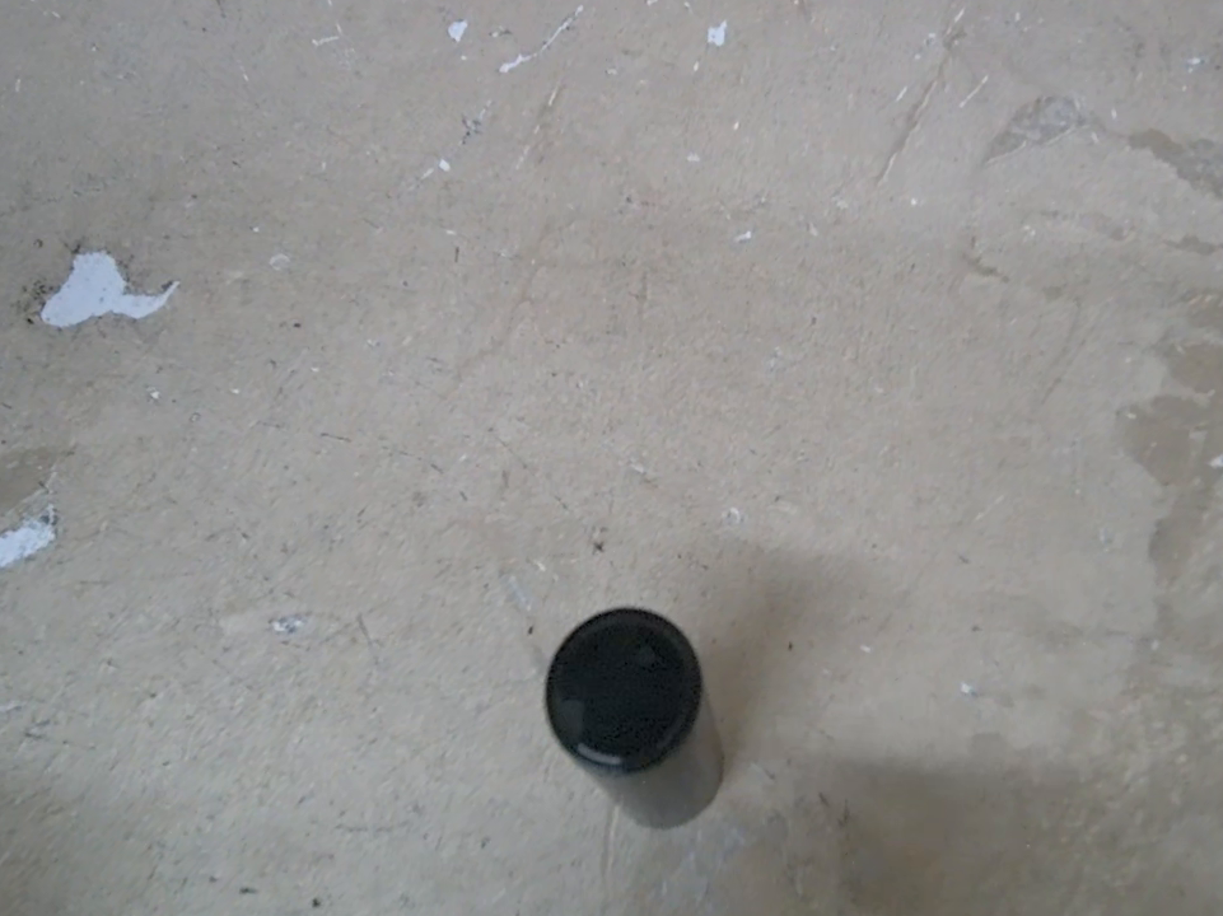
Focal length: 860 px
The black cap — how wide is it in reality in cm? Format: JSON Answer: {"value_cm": 2.0}
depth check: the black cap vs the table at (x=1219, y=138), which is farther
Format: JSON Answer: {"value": "table"}
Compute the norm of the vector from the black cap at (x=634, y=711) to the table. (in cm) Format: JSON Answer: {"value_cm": 19.2}
